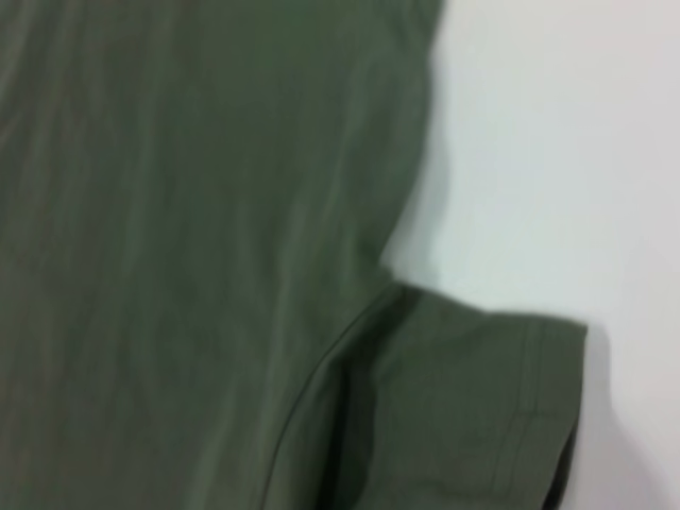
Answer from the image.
1. Judging from the image, how far is the spot at pixel (184, 408) from the spot at pixel (650, 166) (centimetres)? A rough figure will do. Return JSON.
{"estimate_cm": 20}
2. What's the distance to the spot at pixel (317, 327) from the camera position (centimetres)? A rough figure will do. Return JSON.
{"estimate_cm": 25}
3. Tell me how far into the scene the spot at pixel (366, 443) sits, measured from the camera. Answer in centimetres. A rough figure will do. Return JSON.
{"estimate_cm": 24}
4. how far apart the spot at pixel (366, 443) and the spot at pixel (50, 303)
Answer in centimetres. A rough figure will do. Return JSON.
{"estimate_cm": 17}
5. how far away is the spot at pixel (50, 303) from the camera in this shot
Answer in centimetres. A rough figure will do. Return JSON.
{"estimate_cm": 30}
6. Could you estimate how far the spot at pixel (650, 166) is from the camera (centimetres)? A rough figure will do. Return JSON.
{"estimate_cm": 25}
